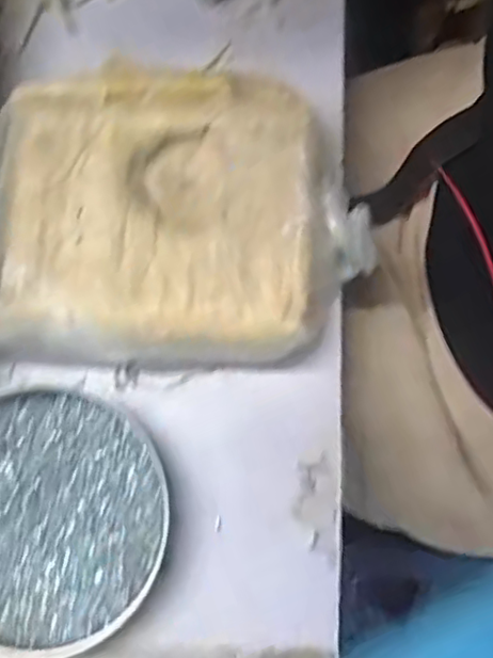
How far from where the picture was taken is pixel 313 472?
1.234 feet

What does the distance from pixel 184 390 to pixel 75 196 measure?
12.6 cm

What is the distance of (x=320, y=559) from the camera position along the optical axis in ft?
1.213

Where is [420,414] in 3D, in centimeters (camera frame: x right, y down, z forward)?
(10.8, 5.3, 42.5)

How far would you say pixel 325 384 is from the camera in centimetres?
38.5

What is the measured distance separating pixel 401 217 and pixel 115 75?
0.214 metres

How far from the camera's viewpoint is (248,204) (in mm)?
382

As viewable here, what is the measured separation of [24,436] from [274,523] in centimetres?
14.7

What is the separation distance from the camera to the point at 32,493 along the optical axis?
0.374 metres

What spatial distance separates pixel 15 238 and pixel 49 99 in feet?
0.269

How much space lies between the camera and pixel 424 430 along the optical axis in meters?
0.427

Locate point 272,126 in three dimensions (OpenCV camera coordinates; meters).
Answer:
(0.015, -0.115, 0.387)

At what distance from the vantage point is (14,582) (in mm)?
363

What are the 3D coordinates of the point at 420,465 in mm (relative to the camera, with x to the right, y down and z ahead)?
(110, 86, 435)

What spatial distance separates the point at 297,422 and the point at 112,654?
0.518 ft

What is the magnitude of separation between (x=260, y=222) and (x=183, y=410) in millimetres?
115

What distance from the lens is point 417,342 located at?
16.55 inches

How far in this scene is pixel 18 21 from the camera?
429mm
